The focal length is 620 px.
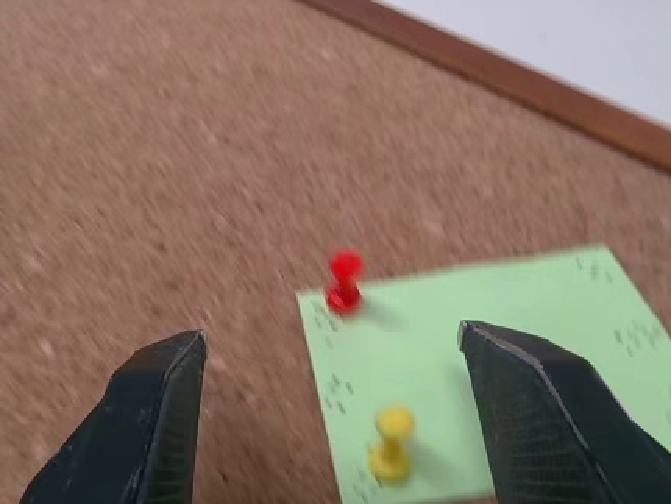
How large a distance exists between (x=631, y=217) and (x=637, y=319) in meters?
0.034

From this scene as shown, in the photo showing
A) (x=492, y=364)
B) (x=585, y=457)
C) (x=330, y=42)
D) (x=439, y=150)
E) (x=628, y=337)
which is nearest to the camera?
(x=585, y=457)

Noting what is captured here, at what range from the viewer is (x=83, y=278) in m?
0.135

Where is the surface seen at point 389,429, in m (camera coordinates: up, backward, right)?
(-0.029, -0.101, 0.009)

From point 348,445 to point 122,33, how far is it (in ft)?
0.552

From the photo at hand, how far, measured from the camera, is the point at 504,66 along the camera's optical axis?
0.683 ft

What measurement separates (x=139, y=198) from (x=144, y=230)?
1.2 centimetres

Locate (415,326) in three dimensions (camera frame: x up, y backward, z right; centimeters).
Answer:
(-1.6, -13.3, 1.7)

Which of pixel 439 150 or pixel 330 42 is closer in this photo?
pixel 439 150

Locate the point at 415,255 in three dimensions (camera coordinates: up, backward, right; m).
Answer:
(-0.001, -0.148, 0.019)

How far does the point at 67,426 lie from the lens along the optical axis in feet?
0.361

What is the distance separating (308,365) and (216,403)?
2.0cm

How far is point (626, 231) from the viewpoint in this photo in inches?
6.25

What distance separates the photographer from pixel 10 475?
10.2 cm

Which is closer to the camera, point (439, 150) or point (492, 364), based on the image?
point (492, 364)

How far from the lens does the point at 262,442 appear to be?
11.2 cm

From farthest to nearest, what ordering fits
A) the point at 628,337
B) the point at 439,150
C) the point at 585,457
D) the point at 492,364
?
the point at 439,150 > the point at 628,337 > the point at 492,364 > the point at 585,457

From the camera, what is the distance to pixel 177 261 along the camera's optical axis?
0.462 feet

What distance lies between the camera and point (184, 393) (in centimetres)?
8.9

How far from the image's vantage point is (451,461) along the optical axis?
11.2cm

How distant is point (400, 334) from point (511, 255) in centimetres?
3.8

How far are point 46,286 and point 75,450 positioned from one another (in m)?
0.076

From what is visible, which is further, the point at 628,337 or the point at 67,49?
the point at 67,49
